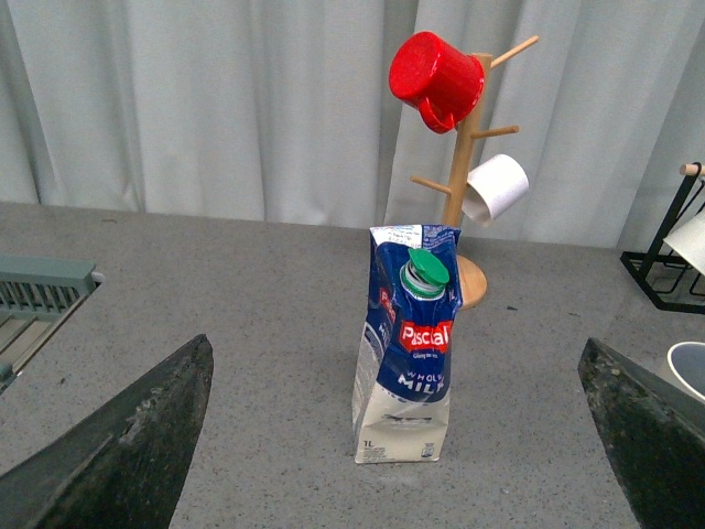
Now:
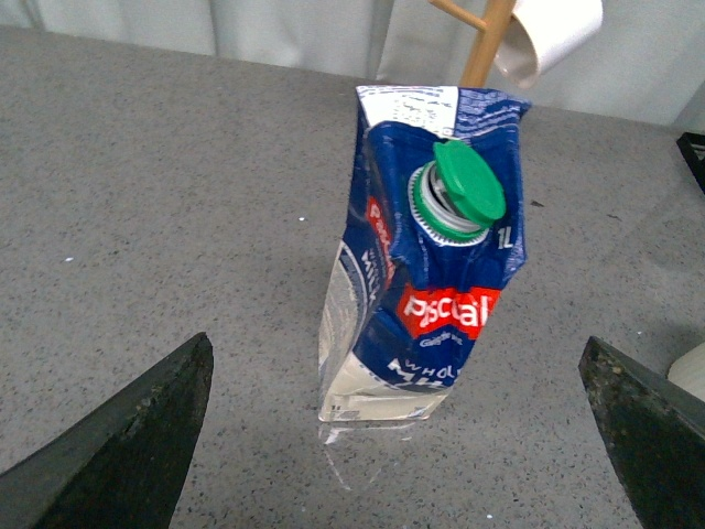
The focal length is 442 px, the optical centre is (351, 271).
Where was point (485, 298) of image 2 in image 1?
[445, 326]
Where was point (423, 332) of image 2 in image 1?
[414, 348]
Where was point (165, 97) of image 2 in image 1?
[231, 250]
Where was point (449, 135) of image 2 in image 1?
[419, 247]
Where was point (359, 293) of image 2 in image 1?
[378, 352]
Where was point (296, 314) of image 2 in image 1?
[334, 390]
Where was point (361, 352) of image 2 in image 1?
[382, 378]
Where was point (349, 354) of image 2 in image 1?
[375, 383]
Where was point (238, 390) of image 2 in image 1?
[294, 443]
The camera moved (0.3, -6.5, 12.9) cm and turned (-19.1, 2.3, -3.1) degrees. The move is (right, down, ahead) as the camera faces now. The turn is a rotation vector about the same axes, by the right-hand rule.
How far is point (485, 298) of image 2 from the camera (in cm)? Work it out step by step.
Same point in image 1: (445, 326)
Lens distortion: small
With the camera's turn undone = (445, 326) rotated by (19.1, -2.3, 3.1) degrees = (428, 182)
Parallax in y = 182 − 298 = -116 px
Pixels from centre = 182 − 271 = -89 px
Depth = (focal length × move down − pixels from centre × move ahead) / parallax = (442 × (-6.5) − (-89) × 12.9) / (-116) = (-2873 − (-1148.1)) / (-116) = -1724.9 / (-116) = 14.9 cm
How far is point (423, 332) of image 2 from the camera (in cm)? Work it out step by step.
Same point in image 1: (414, 348)
Lens distortion: small
With the camera's turn undone = (414, 348) rotated by (19.1, -2.3, 3.1) degrees = (395, 202)
Parallax in y = 202 − 332 = -130 px
Pixels from centre = 202 − 271 = -69 px
Depth = (focal length × move down − pixels from centre × move ahead) / parallax = (442 × (-6.5) − (-69) × 12.9) / (-130) = (-2873 − (-890.1)) / (-130) = -1982.9 / (-130) = 15.3 cm
